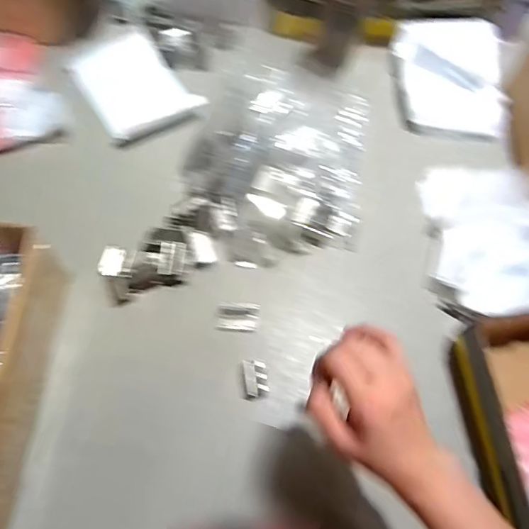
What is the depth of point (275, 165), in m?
0.619
